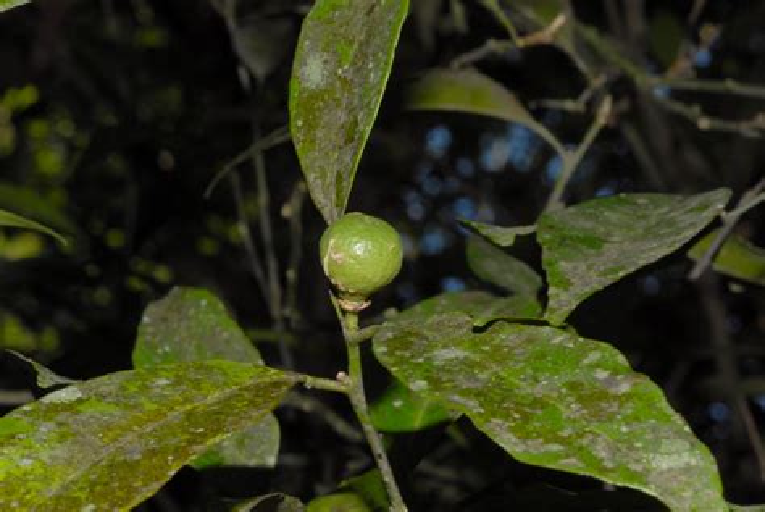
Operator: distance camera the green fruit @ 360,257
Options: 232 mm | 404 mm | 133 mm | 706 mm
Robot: 404 mm
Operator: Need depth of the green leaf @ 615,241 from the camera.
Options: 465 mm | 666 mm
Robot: 465 mm
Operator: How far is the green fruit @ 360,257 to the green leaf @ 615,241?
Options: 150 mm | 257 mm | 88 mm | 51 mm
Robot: 88 mm
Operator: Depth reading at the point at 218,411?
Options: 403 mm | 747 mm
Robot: 403 mm
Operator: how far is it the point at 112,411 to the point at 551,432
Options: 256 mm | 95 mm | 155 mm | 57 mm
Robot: 95 mm
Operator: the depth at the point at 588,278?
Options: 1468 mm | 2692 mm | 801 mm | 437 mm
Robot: 437 mm
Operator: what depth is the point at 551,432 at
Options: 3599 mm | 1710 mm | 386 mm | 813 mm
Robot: 386 mm
